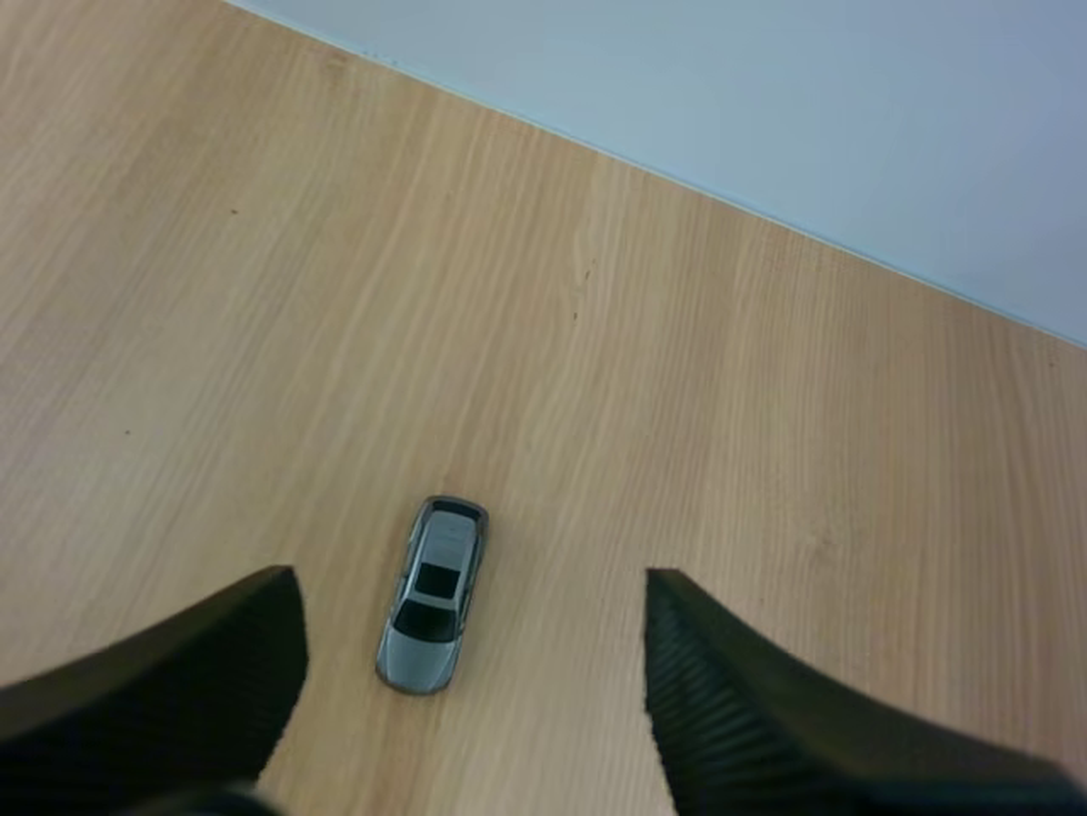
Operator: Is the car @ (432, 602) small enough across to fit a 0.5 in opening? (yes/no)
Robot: no
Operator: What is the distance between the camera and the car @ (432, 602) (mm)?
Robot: 218
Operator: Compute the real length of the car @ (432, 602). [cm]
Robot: 6.6
